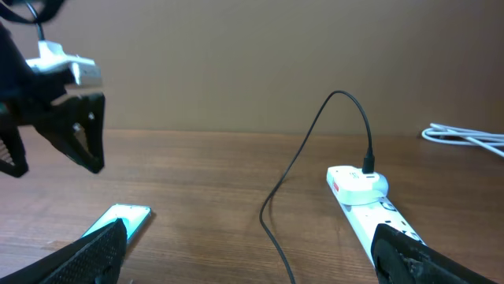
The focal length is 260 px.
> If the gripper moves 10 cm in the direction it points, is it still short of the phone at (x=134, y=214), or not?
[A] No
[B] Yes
B
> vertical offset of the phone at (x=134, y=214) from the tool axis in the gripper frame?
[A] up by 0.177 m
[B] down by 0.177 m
B
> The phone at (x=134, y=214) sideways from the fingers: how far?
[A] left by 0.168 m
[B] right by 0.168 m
A
